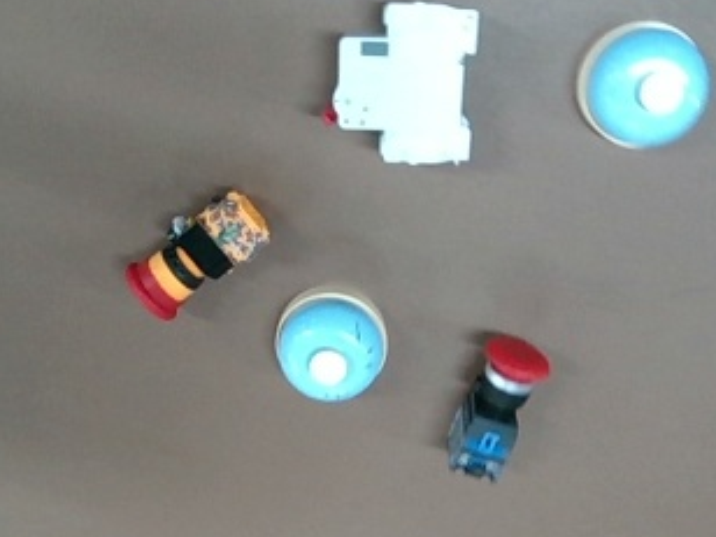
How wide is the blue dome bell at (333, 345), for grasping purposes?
6.1 cm

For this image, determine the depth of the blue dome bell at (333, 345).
48.4 cm

